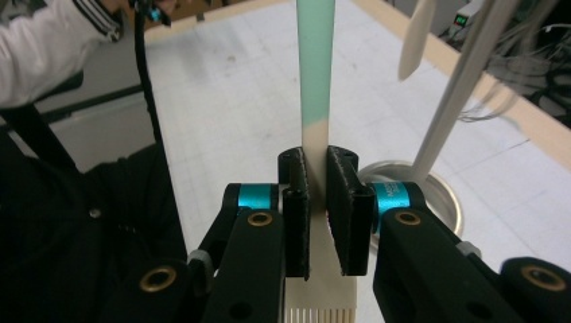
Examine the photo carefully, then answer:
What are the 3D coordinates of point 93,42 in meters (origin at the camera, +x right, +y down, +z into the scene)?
(-0.373, -0.230, 0.565)

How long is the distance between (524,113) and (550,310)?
0.57 meters

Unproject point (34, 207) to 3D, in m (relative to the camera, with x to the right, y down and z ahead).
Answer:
(-0.357, 0.067, 0.413)

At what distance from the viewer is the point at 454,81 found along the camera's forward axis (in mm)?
219

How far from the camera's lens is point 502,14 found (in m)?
0.17

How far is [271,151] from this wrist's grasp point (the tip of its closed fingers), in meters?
0.34

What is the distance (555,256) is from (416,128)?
226 mm

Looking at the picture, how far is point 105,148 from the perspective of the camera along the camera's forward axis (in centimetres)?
136.2

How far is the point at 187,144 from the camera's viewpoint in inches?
18.79

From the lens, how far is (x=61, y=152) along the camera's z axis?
719mm

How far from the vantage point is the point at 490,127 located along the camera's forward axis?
44.5cm

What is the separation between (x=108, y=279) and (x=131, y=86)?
141.6cm

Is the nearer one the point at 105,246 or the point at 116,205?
the point at 105,246

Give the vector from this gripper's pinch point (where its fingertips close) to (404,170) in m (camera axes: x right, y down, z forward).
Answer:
(0.158, 0.007, 0.297)

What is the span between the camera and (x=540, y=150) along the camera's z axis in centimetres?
41.2

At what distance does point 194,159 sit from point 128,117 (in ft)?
4.02

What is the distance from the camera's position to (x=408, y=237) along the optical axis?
0.06 m

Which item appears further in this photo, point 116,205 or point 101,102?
point 101,102

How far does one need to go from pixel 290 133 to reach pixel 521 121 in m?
0.37

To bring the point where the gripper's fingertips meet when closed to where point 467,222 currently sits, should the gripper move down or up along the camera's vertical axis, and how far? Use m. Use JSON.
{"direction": "down", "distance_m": 0.070}

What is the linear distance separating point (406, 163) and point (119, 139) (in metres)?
1.38

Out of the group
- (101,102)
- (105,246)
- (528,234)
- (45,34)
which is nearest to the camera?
(528,234)

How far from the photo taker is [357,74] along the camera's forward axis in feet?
1.80

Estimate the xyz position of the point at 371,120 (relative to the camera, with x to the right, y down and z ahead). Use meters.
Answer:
(0.139, -0.065, 0.475)

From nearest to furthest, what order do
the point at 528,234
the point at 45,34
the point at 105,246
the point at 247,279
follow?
the point at 247,279 < the point at 528,234 < the point at 105,246 < the point at 45,34

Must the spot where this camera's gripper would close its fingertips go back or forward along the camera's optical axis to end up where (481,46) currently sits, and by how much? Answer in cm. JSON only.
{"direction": "forward", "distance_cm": 8.0}

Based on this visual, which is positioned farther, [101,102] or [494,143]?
[101,102]
